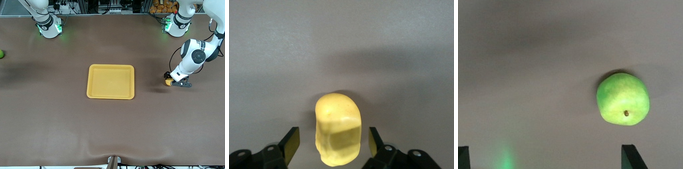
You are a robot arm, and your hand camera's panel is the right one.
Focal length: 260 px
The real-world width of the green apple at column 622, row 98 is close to 0.078 metres.
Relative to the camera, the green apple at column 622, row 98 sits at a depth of 0.374 metres.
